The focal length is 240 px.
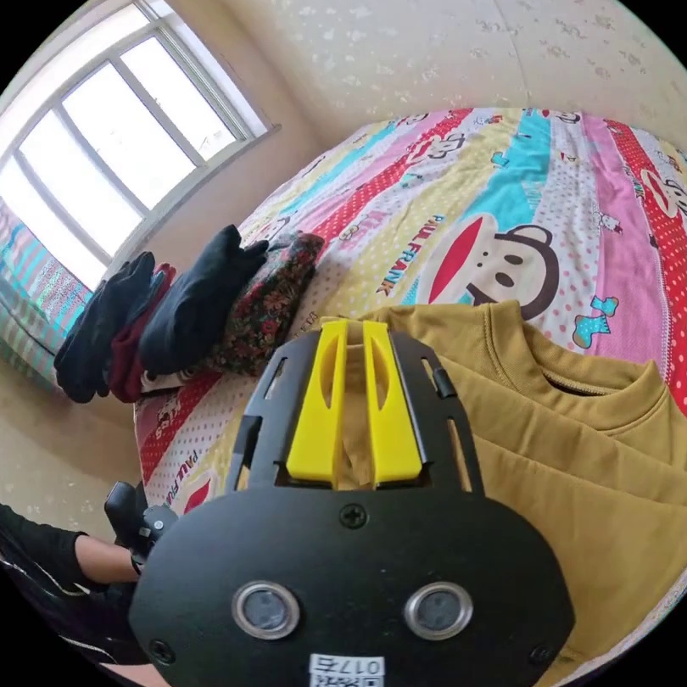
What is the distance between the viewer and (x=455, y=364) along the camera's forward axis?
209mm

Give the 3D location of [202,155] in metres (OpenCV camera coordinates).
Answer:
(-0.933, -1.203, 1.093)

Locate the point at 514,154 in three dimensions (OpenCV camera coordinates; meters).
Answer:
(0.392, -0.428, 0.352)

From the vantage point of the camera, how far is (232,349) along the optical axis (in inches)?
13.49

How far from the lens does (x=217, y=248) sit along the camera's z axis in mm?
356

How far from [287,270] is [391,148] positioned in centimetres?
67.1

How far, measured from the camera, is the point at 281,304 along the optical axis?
343 millimetres

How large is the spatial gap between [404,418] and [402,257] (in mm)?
308

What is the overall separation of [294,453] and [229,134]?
1.960 m

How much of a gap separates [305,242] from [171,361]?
0.296m

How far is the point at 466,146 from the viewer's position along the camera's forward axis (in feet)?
1.457

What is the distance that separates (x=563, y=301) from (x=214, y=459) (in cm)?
51.1

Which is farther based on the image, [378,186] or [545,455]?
[378,186]

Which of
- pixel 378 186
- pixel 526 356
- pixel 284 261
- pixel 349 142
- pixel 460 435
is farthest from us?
pixel 349 142

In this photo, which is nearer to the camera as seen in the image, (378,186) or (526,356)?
(526,356)

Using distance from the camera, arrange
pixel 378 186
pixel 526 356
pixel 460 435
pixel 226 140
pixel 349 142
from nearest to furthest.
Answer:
1. pixel 460 435
2. pixel 526 356
3. pixel 378 186
4. pixel 349 142
5. pixel 226 140

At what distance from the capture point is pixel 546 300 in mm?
207

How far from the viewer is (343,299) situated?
1.139 ft

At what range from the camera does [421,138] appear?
22.86 inches

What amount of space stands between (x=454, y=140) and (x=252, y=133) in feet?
4.551

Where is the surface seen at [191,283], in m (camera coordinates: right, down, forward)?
(-0.223, -0.085, 0.302)

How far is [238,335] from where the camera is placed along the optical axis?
33.2cm

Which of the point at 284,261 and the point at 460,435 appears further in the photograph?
the point at 284,261
